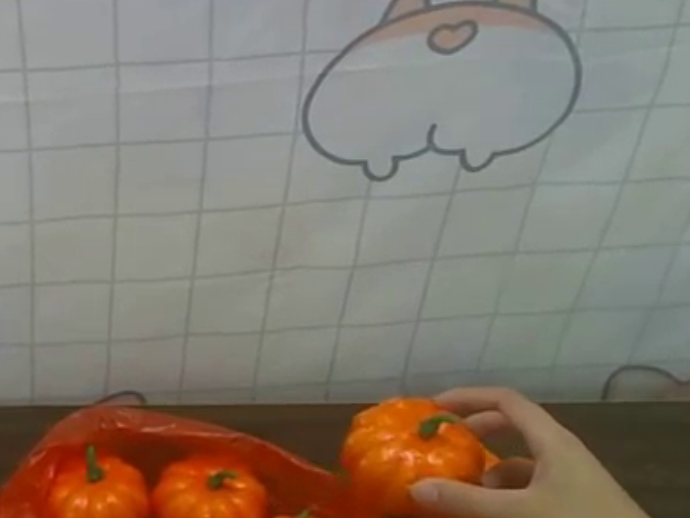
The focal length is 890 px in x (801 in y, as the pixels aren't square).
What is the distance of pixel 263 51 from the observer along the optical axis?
2.177ft

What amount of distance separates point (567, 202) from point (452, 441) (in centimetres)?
31.3

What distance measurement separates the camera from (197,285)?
774mm

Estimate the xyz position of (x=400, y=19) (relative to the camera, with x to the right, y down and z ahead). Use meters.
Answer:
(0.039, -0.196, 0.680)

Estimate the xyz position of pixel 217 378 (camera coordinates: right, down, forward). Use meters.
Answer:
(-0.119, 0.125, 0.842)

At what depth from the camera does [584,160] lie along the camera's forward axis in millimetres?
795

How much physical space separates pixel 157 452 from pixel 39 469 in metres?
0.109

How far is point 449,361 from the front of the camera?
890mm

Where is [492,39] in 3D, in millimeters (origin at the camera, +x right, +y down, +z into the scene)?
(106, -182, 708)

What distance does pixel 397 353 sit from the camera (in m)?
0.874

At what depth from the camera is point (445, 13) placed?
0.688 metres

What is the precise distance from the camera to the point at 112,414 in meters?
0.648

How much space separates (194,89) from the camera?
26.11 inches

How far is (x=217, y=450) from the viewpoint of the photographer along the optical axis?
0.670 m
